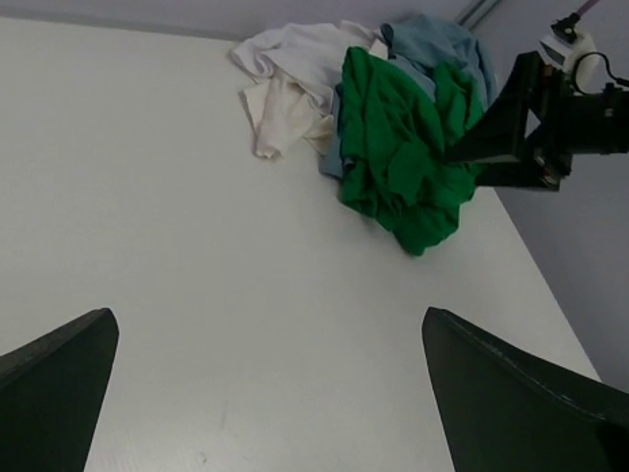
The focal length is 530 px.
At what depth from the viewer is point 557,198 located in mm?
899

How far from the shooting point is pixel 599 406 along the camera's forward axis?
0.08 meters

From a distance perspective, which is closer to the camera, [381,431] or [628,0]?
[381,431]

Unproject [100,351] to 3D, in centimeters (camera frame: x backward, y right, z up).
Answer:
(-13.4, -5.6, -3.0)

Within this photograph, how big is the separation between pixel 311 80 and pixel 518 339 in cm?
45.9

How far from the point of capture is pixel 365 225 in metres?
0.69

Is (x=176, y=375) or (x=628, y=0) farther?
(x=628, y=0)

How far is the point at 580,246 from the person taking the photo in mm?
878

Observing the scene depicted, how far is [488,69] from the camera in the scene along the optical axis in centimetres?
92.7

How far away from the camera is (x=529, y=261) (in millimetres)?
869

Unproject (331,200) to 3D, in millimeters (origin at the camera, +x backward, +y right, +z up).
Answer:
(-684, 20, 45)

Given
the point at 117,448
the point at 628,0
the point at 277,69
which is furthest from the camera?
the point at 628,0

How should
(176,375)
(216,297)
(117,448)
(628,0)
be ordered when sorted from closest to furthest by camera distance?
1. (117,448)
2. (176,375)
3. (216,297)
4. (628,0)

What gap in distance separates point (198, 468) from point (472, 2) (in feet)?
2.83

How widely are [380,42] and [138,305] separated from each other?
552 millimetres

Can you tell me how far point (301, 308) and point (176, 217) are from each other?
0.539 ft

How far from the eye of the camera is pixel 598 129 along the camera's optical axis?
50.9cm

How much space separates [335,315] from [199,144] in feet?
0.82

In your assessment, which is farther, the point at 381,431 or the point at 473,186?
the point at 473,186

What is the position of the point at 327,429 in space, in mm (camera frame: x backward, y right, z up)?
(-521, 12, -191)

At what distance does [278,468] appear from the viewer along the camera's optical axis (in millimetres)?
474

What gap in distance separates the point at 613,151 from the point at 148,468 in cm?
49.5

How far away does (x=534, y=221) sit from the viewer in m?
0.93
